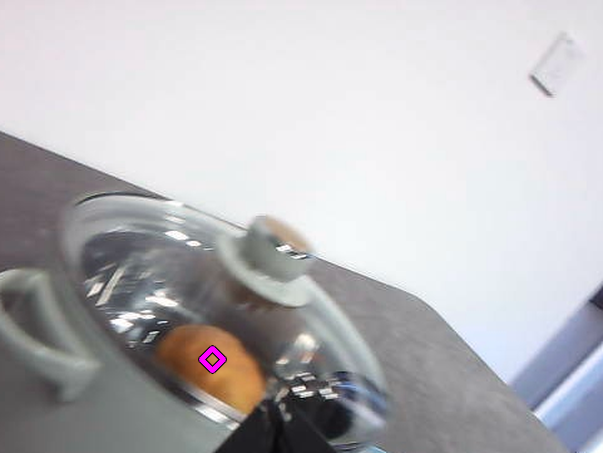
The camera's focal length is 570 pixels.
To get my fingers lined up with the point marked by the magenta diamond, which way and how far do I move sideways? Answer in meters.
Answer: 0.040 metres left
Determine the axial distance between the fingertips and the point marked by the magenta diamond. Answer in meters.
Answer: 0.216 metres
